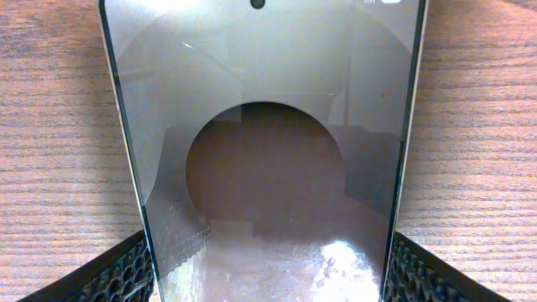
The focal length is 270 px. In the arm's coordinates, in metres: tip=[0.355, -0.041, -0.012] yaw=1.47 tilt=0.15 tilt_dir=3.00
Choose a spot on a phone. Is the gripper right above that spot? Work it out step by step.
Phone: at (265, 84)
Where the gripper would land: (268, 247)
Offset right in the picture: about -0.002 m
Offset up in the picture: about 0.056 m
Picture right, in the arm's axes = (cos(yaw), sin(yaw)) = (cos(1.47), sin(1.47)) = (0.101, 0.995)
Picture up, in the arm's axes = (-sin(yaw), cos(yaw)) = (-0.995, 0.101)
Move = offset right * picture right + offset up * picture up = -0.002 * (0.101, 0.995) + 0.056 * (-0.995, 0.101) = (-0.056, 0.004) m
New position = tip + move = (0.355, -0.041) + (-0.056, 0.004) = (0.299, -0.037) m
Length of the move = sqrt((-0.056)^2 + 0.004^2) = 0.056 m
Lined up (within 0.02 m)? 0.056 >= 0.02, so no
